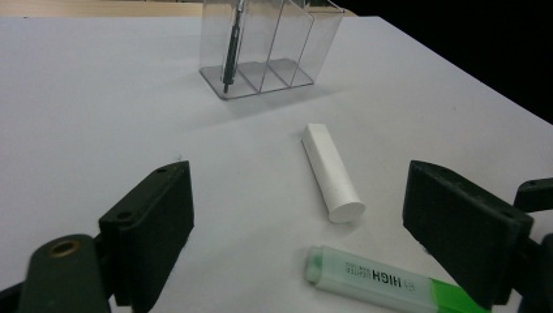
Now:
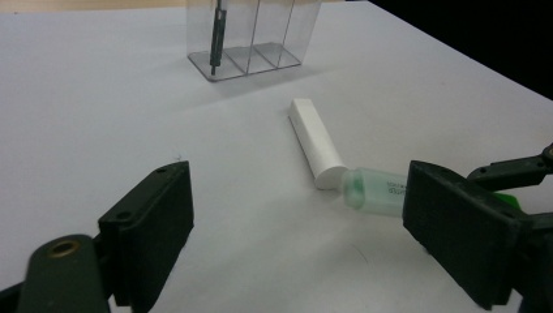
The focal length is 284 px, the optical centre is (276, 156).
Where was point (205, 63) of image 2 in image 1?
[217, 79]
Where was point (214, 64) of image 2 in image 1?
[227, 82]
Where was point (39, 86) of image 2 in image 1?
[46, 98]
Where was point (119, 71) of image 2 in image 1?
[128, 83]
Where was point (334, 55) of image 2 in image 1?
[347, 74]
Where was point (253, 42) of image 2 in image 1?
[268, 59]
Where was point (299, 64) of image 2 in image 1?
[312, 83]
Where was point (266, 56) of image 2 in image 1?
[279, 74]
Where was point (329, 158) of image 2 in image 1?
[345, 192]
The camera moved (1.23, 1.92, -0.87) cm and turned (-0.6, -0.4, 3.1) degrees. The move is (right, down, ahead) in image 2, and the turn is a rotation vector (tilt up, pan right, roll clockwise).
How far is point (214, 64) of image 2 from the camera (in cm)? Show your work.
In image 1: (227, 82)
Lens distortion: small
Corrected for the turn = (227, 82) rotated by (0.6, 0.4, -3.1) degrees = (225, 82)
Disparity in y = 82 - 64 = 18 px
Pixels from centre = 82 - 156 = -74 px
Depth = (focal length * move down - pixels from centre * move ahead) / disparity = (284 * 1.92 - (-74) * (-0.87)) / 18 = (545.28 - 64.38) / 18 = 480.9 / 18 = 26.7 cm
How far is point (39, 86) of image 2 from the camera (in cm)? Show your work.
In image 1: (46, 98)
Lens distortion: small
Corrected for the turn = (46, 98) rotated by (0.6, 0.4, -3.1) degrees = (46, 108)
Disparity in y = 108 - 86 = 22 px
Pixels from centre = 108 - 156 = -48 px
Depth = (focal length * move down - pixels from centre * move ahead) / disparity = (284 * 1.92 - (-48) * (-0.87)) / 22 = (545.28 - 41.76) / 22 = 503.52 / 22 = 22.9 cm
